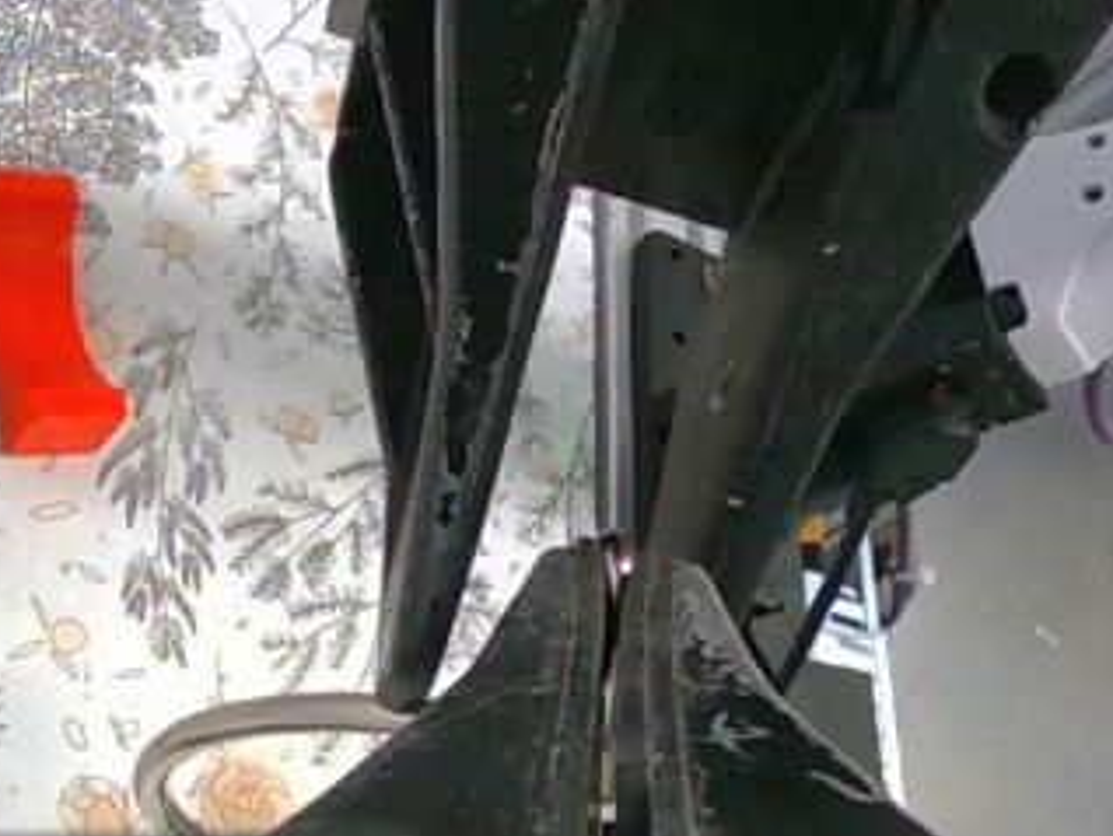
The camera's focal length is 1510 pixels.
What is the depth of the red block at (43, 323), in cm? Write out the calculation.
Actual size ~ 8.1 cm
Edge pixels: (13, 168), (69, 452)
Apparent size = sqrt((69 - 13)**2 + (452 - 168)**2) = 289 px
Depth = focal length * actual size / apparent size = 1510 * 8.1 / 289 = 42.3 cm
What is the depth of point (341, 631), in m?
0.436
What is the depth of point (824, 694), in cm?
54.6
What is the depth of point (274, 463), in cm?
44.8
